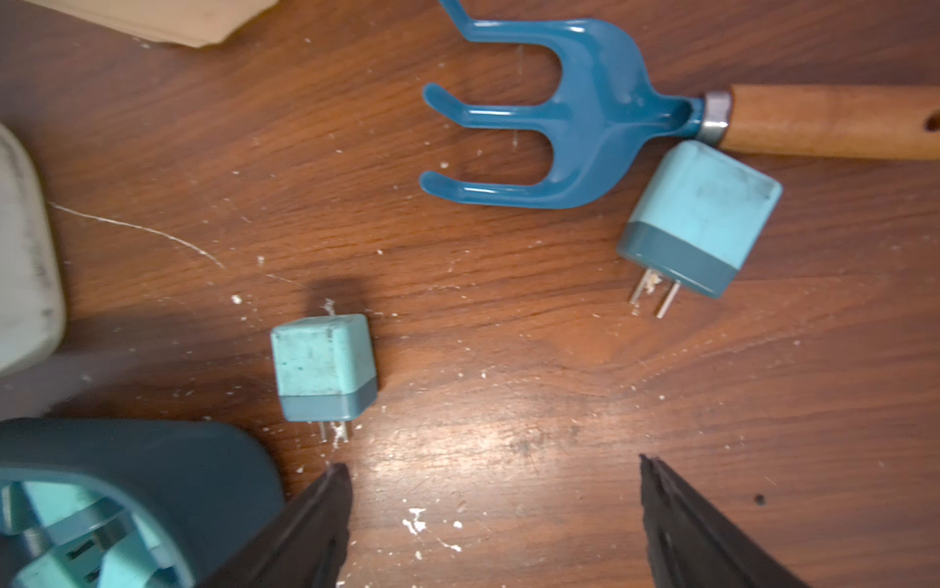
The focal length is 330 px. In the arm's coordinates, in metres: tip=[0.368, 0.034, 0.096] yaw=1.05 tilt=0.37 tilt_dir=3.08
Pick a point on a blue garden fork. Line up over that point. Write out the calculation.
Blue garden fork: pixel (605, 111)
Spot straight below the gripper: (513, 378)
Gap right in the picture ≈ 0.037 m
Gap up in the picture ≈ 0.117 m
Picture right, in the arm's axes = (cos(yaw), sin(yaw)) = (cos(1.05), sin(1.05)) = (0.498, 0.867)
Picture up, in the arm's axes = (-sin(yaw), cos(yaw)) = (-0.867, 0.498)
Move = gap right × picture right + gap up × picture up = 0.037 × (0.498, 0.867) + 0.117 × (-0.867, 0.498) = (-0.083, 0.090) m
Target = tip + move = (0.368, 0.034) + (-0.083, 0.090) = (0.285, 0.124) m
Distance to move = √((-0.083)² + 0.090²) = 0.122 m
Lined up before moving (within 0.02 m)? 0.122 ≥ 0.02, so no
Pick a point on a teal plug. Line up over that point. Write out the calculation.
Teal plug: pixel (706, 205)
Spot straight below the gripper: (513, 378)
Gap right in the picture ≈ 0.072 m
Gap up in the picture ≈ 0.078 m
Picture right, in the arm's axes = (cos(yaw), sin(yaw)) = (cos(1.05), sin(1.05)) = (0.498, 0.867)
Picture up, in the arm's axes = (-sin(yaw), cos(yaw)) = (-0.867, 0.498)
Move = gap right × picture right + gap up × picture up = 0.072 × (0.498, 0.867) + 0.078 × (-0.867, 0.498) = (-0.032, 0.101) m
Target = tip + move = (0.368, 0.034) + (-0.032, 0.101) = (0.336, 0.135) m
Distance to move = √((-0.032)² + 0.101²) = 0.106 m
Lined up before moving (within 0.02 m)? 0.106 ≥ 0.02, so no
